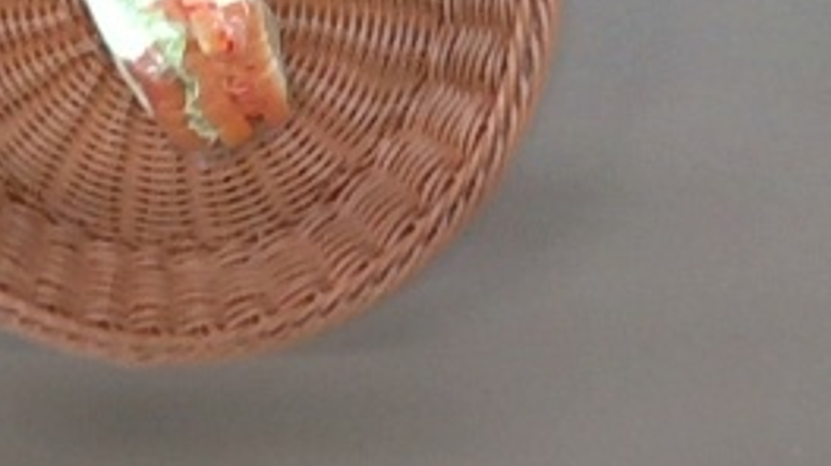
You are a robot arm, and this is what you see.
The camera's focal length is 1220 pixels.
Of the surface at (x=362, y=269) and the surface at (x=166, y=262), the surface at (x=362, y=269) is higher.
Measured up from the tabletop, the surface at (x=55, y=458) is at 0.0 cm.
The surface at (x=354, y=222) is 2.9 cm above the tabletop.
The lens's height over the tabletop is 51.9 cm.
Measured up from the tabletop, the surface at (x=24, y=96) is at 1.6 cm.
